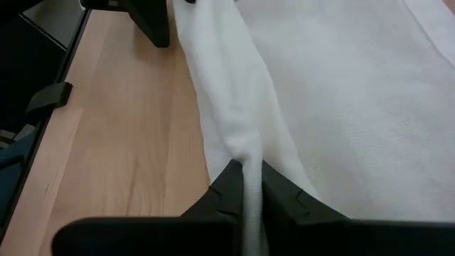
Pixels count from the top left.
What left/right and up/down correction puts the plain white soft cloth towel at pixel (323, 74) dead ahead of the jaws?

Right by 3.7 cm, then up by 4.1 cm

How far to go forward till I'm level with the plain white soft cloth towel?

2.3 cm

